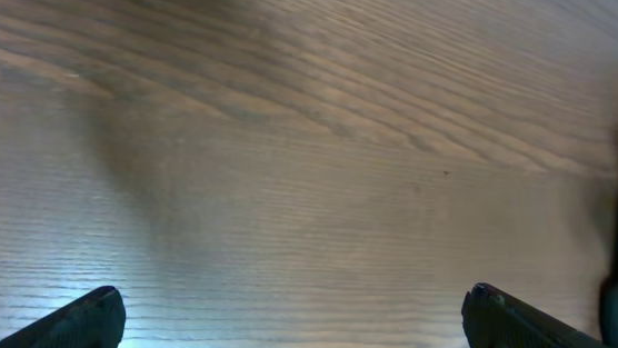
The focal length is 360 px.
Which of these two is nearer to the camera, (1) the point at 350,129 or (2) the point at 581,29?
(1) the point at 350,129

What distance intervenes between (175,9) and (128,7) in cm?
2.9

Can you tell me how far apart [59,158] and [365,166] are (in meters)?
0.222

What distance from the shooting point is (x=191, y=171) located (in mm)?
247

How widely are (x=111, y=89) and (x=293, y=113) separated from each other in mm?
128

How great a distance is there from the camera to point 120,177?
8.93 inches

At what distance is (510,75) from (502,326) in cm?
38.6

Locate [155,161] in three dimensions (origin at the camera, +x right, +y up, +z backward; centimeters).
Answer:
(-10.3, 0.8, -23.6)

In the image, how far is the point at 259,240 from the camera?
0.880 feet

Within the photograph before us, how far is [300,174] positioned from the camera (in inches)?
11.17

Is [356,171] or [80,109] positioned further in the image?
[356,171]

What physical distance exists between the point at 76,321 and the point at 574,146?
529mm

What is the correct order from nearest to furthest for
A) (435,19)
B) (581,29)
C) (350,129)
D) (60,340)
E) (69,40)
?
(60,340), (69,40), (350,129), (435,19), (581,29)

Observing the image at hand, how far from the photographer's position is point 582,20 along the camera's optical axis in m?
0.456

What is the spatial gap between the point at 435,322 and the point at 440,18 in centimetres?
29.1

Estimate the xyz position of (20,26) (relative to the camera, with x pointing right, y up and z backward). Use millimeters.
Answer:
(-169, 87, -203)

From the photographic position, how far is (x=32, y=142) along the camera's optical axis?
0.675 feet

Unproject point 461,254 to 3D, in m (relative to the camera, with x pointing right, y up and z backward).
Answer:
(0.151, -0.079, -0.362)

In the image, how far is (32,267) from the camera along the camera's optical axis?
0.205 metres

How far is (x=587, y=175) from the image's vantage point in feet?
1.505

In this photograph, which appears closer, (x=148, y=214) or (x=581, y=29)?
(x=148, y=214)

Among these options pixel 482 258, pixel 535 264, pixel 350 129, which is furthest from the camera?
pixel 535 264

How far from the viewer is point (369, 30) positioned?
1.030 ft
